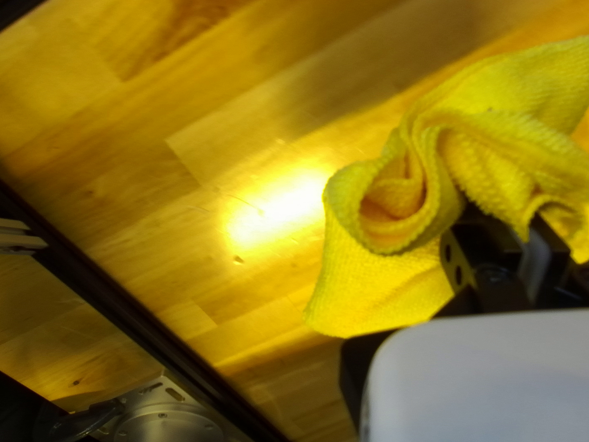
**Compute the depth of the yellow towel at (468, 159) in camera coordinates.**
That's 12.5 cm.

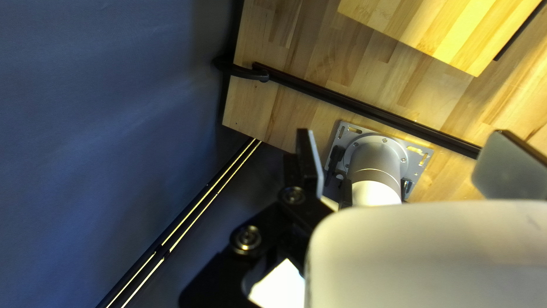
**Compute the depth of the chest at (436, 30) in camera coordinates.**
That's 35.5 cm.

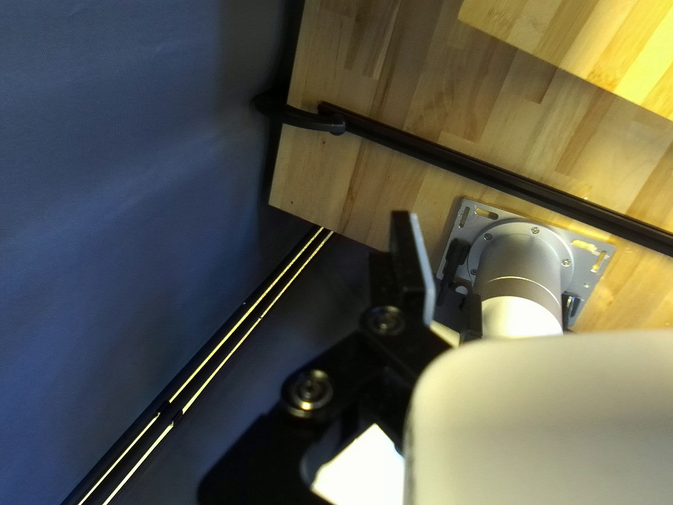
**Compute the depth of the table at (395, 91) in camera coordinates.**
That's 57.4 cm.

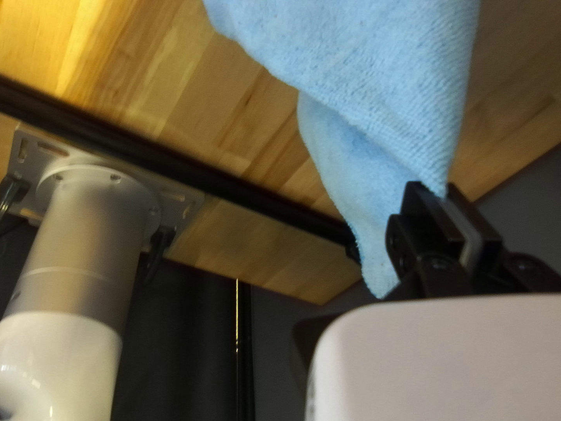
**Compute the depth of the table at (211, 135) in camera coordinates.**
That's 38.8 cm.

